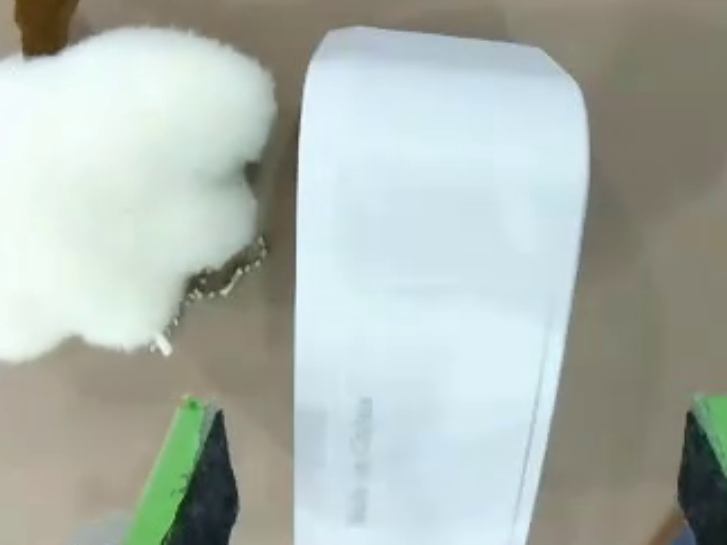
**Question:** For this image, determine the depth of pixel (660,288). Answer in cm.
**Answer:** 21 cm

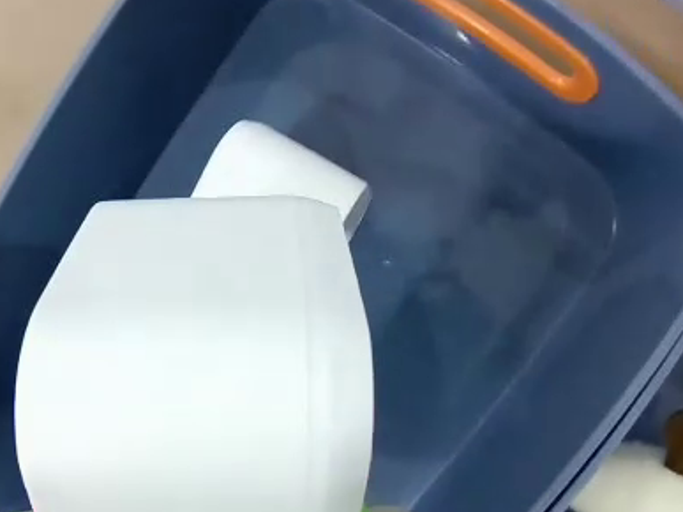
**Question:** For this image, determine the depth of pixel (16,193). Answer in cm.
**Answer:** 19 cm

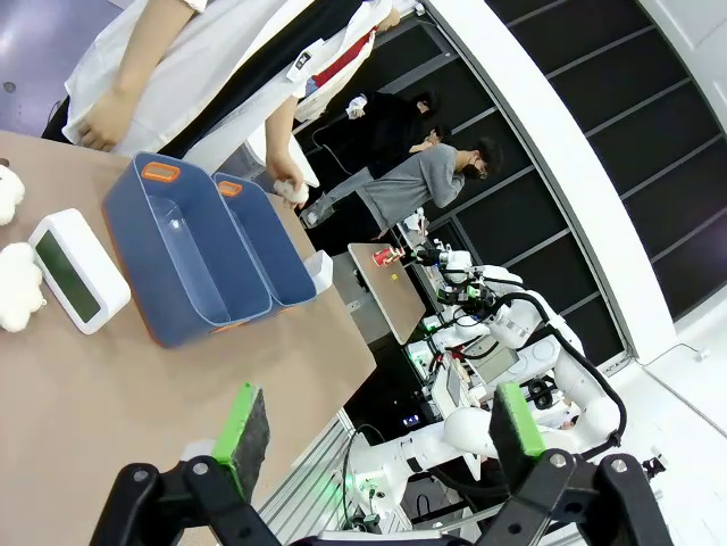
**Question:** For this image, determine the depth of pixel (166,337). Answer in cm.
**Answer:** 49 cm

